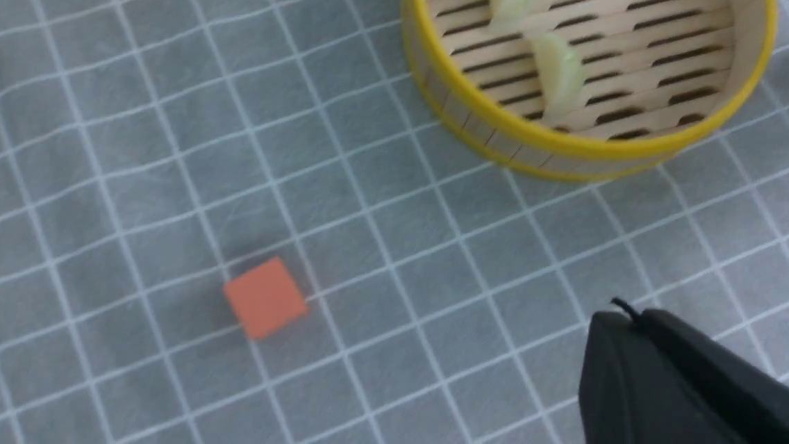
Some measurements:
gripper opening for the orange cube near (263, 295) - 3.6 centimeters
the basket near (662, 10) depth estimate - 41.1 centimeters
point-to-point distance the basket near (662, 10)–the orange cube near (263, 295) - 31.1 centimeters
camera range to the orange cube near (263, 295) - 35.1 centimeters
